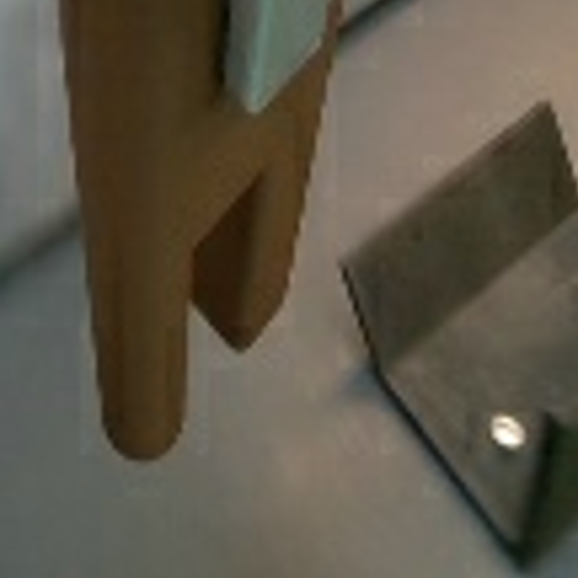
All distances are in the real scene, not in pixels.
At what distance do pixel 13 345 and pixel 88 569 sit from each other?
9.7 centimetres

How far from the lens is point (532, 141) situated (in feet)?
1.298

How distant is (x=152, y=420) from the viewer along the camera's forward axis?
0.712 ft

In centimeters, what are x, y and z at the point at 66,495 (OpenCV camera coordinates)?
(-9.3, 6.5, 35.1)

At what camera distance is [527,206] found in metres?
0.396

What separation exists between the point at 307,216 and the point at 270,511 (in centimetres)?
12.0

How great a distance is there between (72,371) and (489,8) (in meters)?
0.284

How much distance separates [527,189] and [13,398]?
242 millimetres

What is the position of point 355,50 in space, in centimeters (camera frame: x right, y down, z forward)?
(3.7, -10.2, 48.0)

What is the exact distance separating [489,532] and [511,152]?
126 millimetres

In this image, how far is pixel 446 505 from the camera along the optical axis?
0.347 meters

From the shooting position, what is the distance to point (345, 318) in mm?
392

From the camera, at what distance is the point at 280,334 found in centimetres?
38.8

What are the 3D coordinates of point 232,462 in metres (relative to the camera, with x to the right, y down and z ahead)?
(-0.024, 0.054, 0.358)

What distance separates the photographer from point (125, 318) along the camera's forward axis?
18.9cm

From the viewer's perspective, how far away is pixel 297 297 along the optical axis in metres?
0.398

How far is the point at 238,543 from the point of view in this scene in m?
0.340

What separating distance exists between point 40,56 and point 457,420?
9.30 inches
